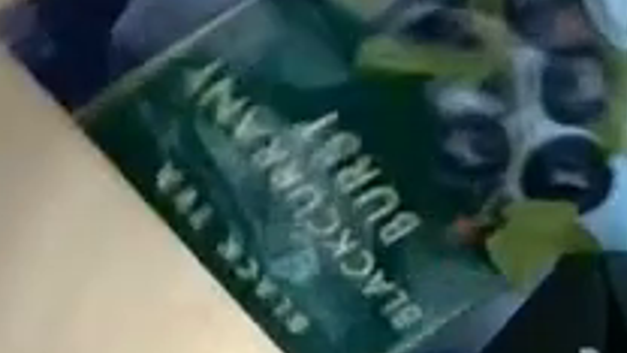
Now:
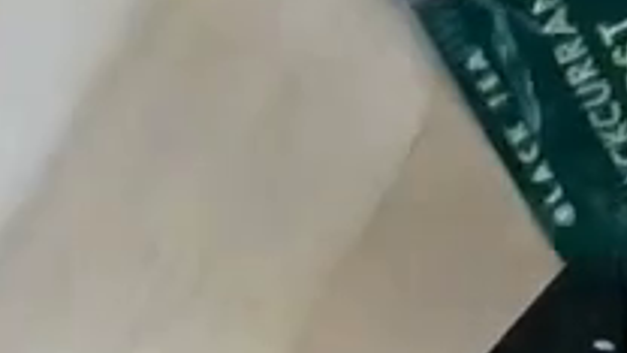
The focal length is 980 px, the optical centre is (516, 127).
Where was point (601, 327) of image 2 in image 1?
on the gripper
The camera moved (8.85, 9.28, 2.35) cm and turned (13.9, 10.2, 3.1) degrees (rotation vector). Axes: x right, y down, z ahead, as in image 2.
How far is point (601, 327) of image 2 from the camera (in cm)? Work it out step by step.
Same point in image 1: it moves with the camera, so can't triangulate
Estimated depth ≈ 8.4 cm
